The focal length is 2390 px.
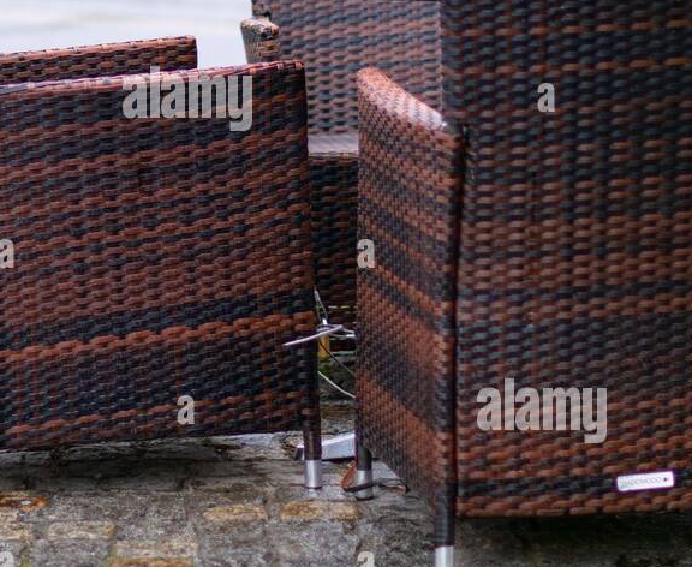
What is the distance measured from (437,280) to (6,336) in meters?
0.92

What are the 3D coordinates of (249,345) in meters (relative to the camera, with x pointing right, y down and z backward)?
(-0.19, 0.12, -4.75)

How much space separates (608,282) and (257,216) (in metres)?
0.85

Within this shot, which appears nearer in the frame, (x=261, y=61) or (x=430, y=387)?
(x=430, y=387)

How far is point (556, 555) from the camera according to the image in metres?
4.45

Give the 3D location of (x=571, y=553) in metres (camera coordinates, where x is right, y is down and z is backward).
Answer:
(0.41, 0.49, -4.46)

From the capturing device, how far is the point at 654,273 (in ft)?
13.6

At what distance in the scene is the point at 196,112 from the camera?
458cm

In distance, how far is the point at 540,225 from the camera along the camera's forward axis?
4090mm

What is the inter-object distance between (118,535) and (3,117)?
2.68 ft

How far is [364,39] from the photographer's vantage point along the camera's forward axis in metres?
6.30

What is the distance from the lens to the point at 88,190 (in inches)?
180

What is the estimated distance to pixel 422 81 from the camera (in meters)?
6.39

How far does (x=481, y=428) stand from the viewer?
13.6ft

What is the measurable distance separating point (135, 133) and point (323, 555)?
0.87 m

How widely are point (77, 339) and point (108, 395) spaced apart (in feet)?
0.42

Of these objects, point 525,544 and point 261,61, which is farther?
point 261,61

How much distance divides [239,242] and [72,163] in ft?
1.25

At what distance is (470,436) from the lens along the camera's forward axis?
416 cm

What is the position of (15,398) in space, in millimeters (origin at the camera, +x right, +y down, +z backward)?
(-636, 222, -4592)

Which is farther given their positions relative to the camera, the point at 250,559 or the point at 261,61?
the point at 261,61
